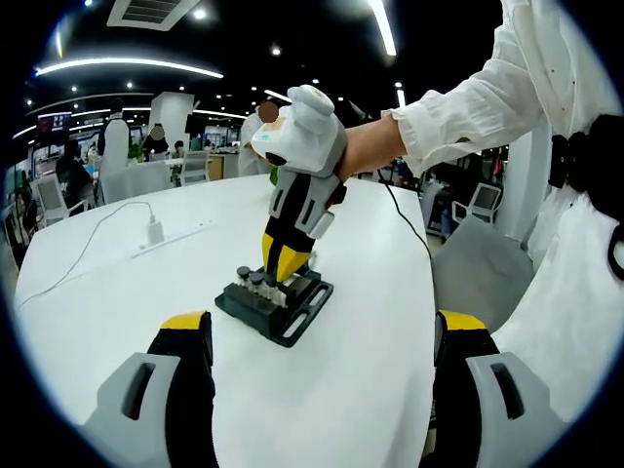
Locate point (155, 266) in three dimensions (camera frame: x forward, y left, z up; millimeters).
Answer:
(307, 323, -78)

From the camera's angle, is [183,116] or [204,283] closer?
[204,283]

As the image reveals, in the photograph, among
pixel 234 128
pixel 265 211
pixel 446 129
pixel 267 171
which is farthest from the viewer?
pixel 234 128

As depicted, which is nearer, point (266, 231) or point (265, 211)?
point (266, 231)

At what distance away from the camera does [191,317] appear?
8.4 centimetres

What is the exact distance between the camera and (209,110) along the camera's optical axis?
4.857 m

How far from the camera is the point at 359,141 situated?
206 millimetres

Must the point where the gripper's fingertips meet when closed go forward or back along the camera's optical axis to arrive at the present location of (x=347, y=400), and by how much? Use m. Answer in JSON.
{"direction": "forward", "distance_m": 0.043}

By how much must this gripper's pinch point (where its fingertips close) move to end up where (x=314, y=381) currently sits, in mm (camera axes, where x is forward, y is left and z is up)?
(64, 8, -111)

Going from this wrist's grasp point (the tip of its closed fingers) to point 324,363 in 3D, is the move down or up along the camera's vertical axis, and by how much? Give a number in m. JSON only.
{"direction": "down", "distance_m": 0.102}

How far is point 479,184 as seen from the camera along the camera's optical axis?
1746 mm

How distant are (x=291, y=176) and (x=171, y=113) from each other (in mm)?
6237

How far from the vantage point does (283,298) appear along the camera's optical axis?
25.0 centimetres

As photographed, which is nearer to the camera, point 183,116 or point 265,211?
point 265,211

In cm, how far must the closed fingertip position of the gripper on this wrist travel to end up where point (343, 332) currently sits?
16.7

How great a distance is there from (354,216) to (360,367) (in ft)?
2.024

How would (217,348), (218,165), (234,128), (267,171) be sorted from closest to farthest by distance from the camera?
(217,348)
(267,171)
(218,165)
(234,128)

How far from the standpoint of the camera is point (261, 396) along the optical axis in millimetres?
152

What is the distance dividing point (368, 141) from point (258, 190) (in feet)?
2.887

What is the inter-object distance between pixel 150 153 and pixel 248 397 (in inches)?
174.07

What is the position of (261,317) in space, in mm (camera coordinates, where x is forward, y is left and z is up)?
(222, 68, -107)

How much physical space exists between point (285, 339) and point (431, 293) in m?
0.294

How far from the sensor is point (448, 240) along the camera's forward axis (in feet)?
1.485

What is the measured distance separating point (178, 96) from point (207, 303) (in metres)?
6.447

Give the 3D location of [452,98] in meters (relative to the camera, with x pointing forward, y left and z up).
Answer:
(0.166, -0.155, 0.149)

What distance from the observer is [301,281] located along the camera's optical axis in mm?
318

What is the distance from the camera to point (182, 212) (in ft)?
1.956
